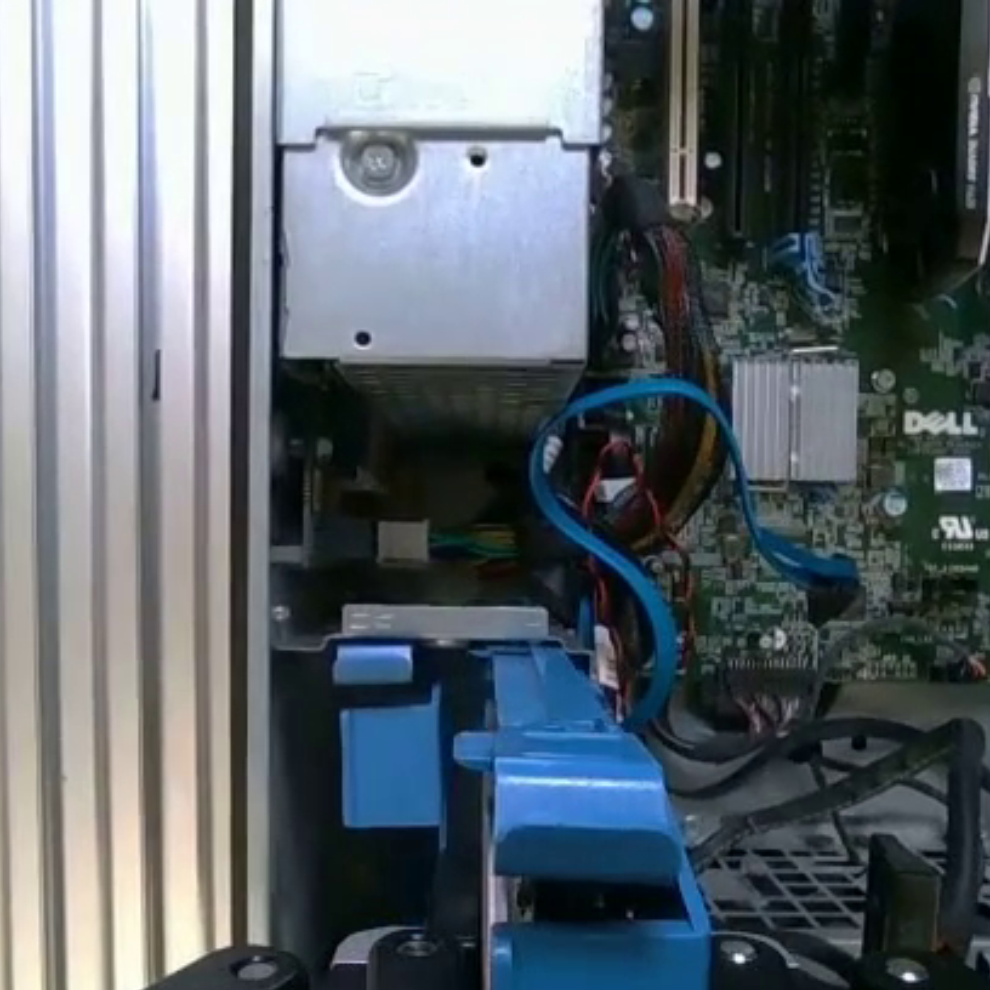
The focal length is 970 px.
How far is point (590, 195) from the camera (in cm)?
19.6
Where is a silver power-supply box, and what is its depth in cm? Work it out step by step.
Position in the image: (437, 120)
Endpoints: (282, 215), (588, 215)
Apparent span = 588 - 282 = 306 px
Real span: about 6.2 cm
Depth = focal length * real span / apparent span = 970 * 6.2 / 306 = 19.7 cm
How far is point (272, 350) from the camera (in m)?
0.194
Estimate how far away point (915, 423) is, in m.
0.337
